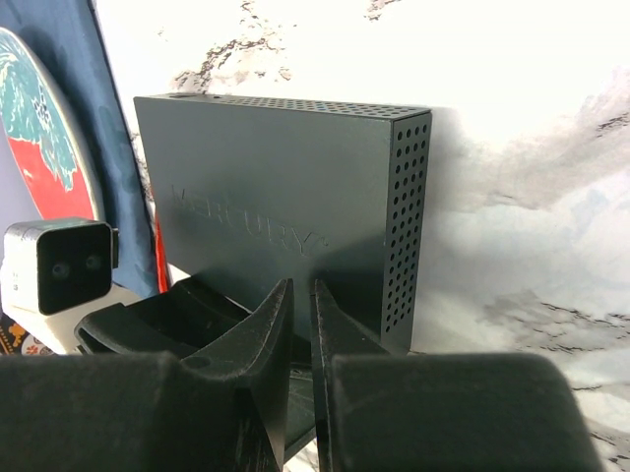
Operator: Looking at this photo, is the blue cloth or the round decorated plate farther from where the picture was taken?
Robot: round decorated plate
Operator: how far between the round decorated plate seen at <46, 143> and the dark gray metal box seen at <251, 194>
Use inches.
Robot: 13
